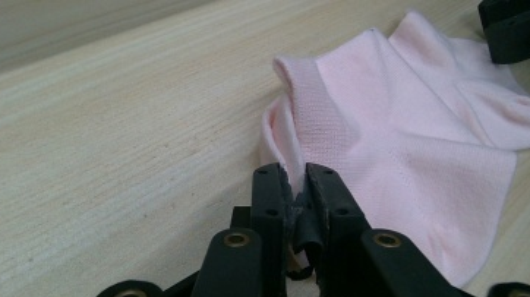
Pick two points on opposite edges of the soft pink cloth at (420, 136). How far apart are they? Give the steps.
Physical size ≈ 8.8 cm
Edge pixels: (288, 59), (508, 187)
Apparent size = √((508 − 288)² + (187 − 59)²) = 255 px
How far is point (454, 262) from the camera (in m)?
0.108
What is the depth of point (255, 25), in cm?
16.4
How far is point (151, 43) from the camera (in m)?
0.143
